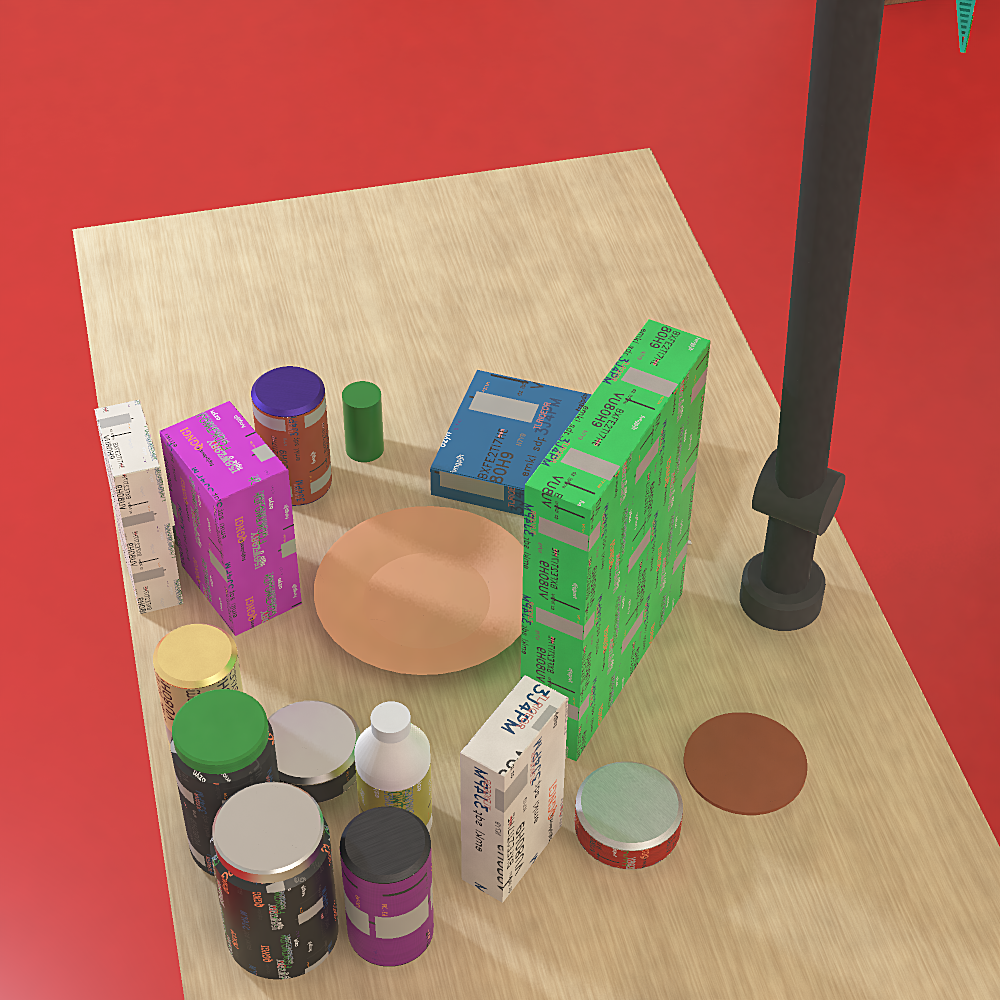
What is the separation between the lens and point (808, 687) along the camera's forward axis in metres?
1.66

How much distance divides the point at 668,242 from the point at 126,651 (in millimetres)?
958

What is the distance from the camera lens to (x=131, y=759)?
244.0 cm

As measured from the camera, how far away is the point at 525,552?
4.760 feet

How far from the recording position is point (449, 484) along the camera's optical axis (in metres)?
1.79

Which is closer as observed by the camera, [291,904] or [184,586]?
[291,904]

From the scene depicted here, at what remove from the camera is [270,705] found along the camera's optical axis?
163.8cm

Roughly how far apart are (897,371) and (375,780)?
66.47 inches

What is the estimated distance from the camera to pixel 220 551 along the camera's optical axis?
1.62 metres

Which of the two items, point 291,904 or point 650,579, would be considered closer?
point 291,904

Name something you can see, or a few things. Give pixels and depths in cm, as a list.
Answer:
- can (315, 747): 156.4 cm
- cylinder (363, 421): 180.2 cm

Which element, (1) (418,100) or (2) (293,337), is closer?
(2) (293,337)

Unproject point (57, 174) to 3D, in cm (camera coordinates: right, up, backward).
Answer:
(-75.0, 55.2, -328.5)

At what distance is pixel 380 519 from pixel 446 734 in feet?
0.78

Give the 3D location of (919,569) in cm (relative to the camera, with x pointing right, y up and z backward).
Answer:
(57.8, -9.6, -267.3)

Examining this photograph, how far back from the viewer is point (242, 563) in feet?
5.36

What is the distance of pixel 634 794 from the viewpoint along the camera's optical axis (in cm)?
153.4

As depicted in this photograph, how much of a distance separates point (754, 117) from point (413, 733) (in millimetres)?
2179
